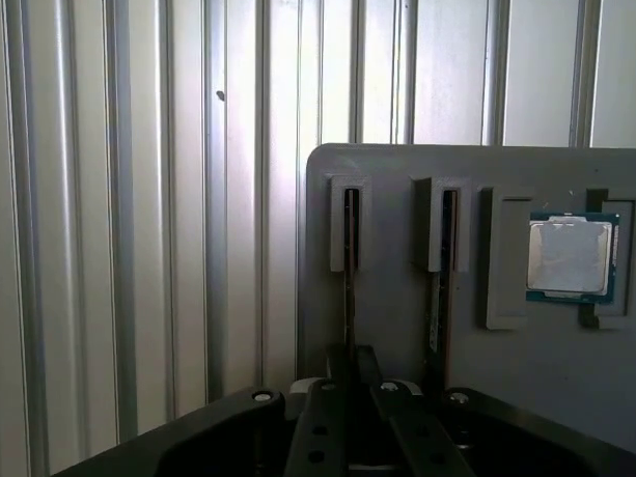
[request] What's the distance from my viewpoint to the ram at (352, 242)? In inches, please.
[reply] approx. 6.3 in
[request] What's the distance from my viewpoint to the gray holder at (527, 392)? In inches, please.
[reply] approx. 6.9 in
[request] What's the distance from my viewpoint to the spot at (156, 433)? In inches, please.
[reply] approx. 3.5 in
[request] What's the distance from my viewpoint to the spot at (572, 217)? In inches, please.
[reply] approx. 6.4 in
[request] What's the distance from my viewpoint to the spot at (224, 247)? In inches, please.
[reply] approx. 6.9 in
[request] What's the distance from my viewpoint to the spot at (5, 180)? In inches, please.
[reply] approx. 6.7 in
